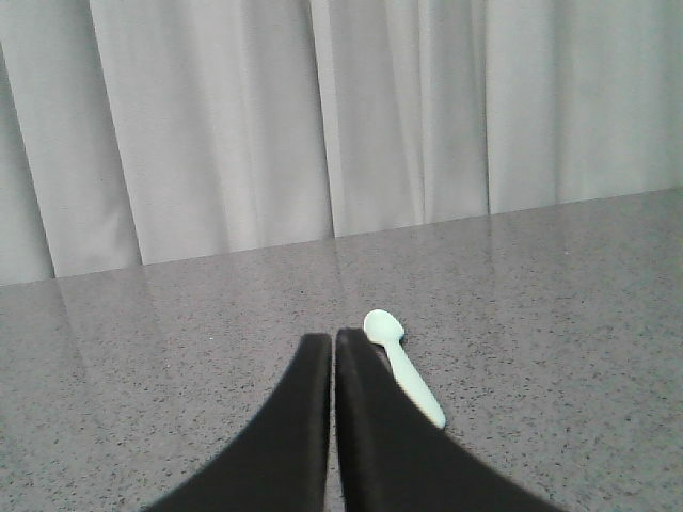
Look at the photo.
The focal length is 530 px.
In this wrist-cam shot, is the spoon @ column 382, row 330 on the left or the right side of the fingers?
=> Right.
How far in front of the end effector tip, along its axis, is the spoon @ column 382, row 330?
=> About 26.8 cm.
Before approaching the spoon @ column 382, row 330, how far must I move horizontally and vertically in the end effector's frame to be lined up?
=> 4.7 cm right, 15.9 cm down.
